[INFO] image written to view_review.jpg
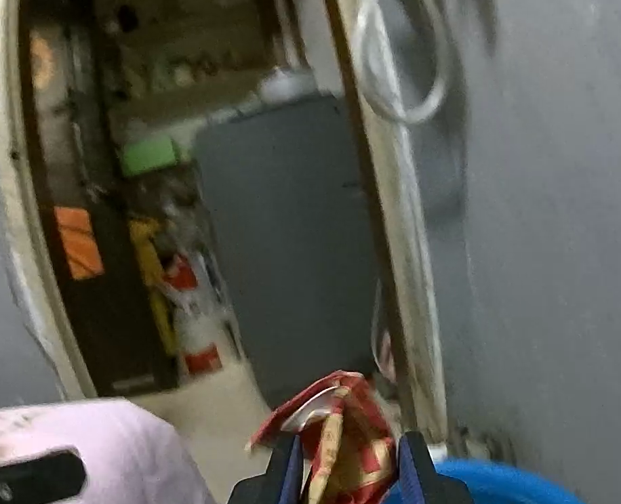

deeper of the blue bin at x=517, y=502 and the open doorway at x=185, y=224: open doorway
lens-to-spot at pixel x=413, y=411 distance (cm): 90
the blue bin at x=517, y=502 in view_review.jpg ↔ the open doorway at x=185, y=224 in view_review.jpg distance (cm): 158
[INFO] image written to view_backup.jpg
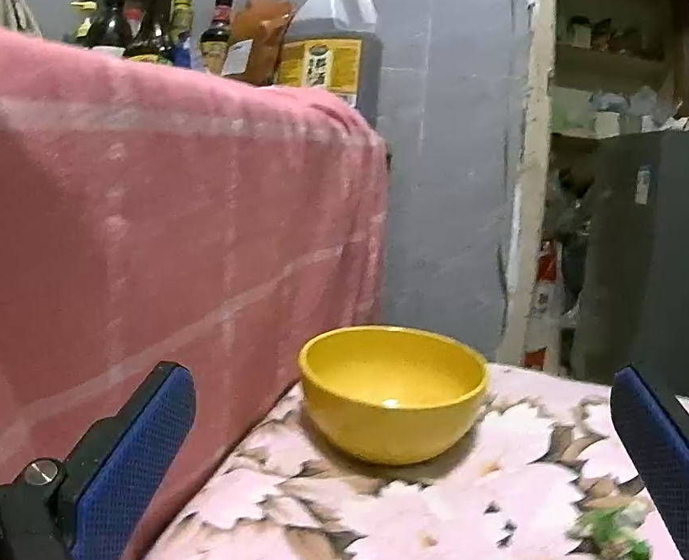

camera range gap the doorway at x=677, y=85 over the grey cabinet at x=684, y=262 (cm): 61
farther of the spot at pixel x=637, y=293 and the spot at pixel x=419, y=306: spot at pixel x=637, y=293
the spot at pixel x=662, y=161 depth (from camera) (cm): 95
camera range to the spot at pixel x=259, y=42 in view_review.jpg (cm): 188
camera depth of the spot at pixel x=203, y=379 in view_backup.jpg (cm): 28
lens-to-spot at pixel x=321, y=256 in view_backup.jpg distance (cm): 45
